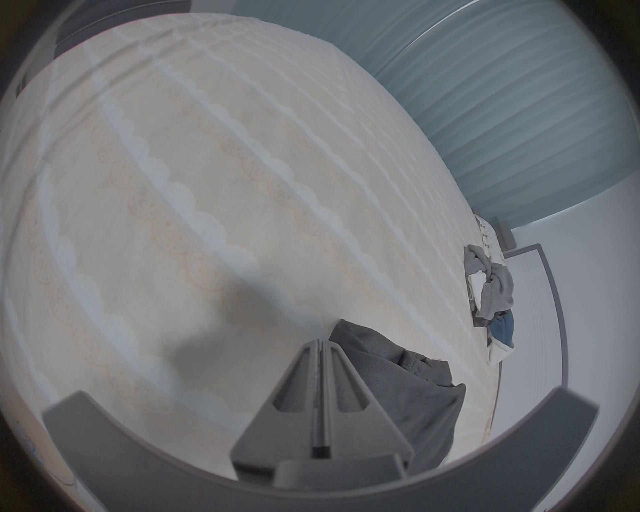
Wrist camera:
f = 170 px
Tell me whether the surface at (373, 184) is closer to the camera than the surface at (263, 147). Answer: Nope.
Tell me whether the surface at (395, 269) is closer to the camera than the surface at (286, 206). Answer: Nope.
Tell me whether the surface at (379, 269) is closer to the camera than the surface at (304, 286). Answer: Nope.
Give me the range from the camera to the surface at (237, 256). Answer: 99 mm.
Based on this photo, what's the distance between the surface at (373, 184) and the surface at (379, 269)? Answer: 112 mm.
